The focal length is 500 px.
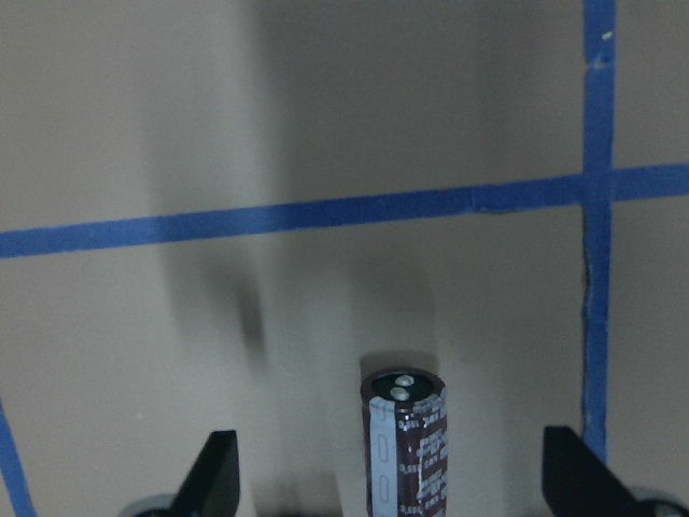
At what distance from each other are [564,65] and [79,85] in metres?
0.17

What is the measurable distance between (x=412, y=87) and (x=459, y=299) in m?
0.08

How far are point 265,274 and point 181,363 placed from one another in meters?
0.05

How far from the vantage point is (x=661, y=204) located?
0.17m

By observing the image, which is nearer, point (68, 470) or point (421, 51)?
point (421, 51)

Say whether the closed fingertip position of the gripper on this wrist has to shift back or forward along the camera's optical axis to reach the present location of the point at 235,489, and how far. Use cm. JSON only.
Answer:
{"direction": "back", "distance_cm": 1.8}

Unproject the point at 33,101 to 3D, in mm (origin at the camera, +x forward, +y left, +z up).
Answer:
(173, 110, 55)

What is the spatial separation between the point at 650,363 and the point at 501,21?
13.6 centimetres

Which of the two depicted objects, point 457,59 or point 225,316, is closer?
point 457,59

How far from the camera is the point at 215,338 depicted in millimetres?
192

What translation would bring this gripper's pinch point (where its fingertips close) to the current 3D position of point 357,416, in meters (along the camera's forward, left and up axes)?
(0.037, 0.008, -0.004)

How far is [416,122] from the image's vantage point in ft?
0.56

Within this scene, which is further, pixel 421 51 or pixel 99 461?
pixel 99 461

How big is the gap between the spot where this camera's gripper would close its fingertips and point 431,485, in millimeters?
28

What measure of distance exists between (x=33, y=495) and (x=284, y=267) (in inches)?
5.94

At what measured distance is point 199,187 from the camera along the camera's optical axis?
178 mm

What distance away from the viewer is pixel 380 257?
18.2cm

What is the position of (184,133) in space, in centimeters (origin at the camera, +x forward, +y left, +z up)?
(17.4, 5.7, 4.4)

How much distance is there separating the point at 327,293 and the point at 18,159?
0.398 ft

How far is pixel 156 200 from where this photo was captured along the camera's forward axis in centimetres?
18.0

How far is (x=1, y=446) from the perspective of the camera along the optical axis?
0.21m

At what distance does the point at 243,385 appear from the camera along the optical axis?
196 mm

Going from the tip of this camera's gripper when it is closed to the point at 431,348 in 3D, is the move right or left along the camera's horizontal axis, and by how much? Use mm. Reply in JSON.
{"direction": "right", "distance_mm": 19}

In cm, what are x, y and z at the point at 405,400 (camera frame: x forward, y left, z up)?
(16.9, -1.9, -4.8)

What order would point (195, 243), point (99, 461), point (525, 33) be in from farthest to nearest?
point (99, 461)
point (195, 243)
point (525, 33)

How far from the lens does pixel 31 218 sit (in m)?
0.18

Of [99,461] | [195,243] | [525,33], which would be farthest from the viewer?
[99,461]
